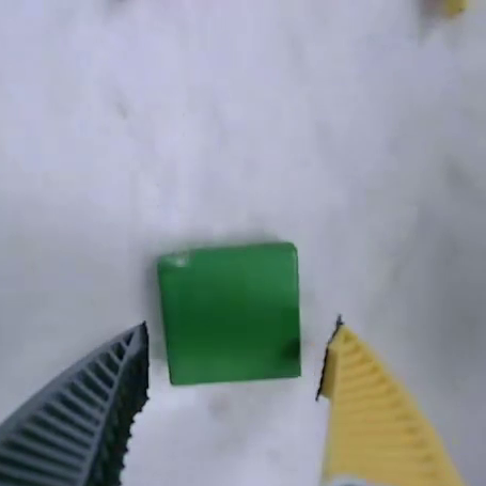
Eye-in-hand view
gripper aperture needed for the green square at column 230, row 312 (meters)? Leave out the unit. 0.036
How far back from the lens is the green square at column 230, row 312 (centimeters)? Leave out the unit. 12.4
